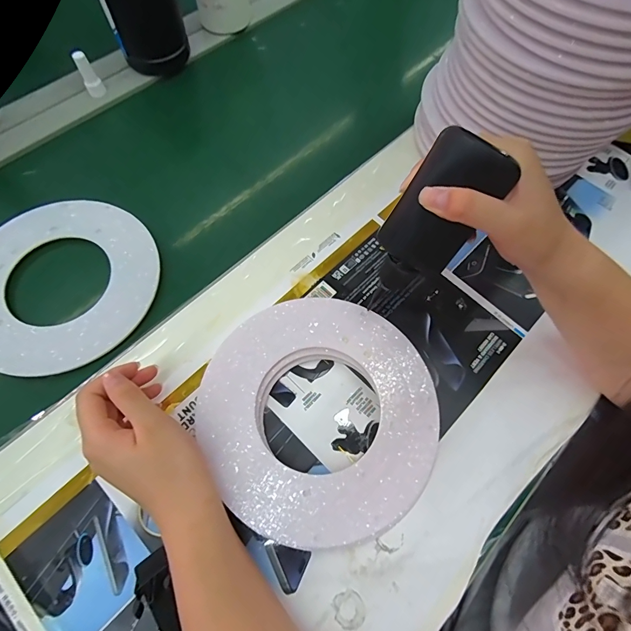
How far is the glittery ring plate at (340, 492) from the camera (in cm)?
32.1
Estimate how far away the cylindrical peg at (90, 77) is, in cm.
47.5
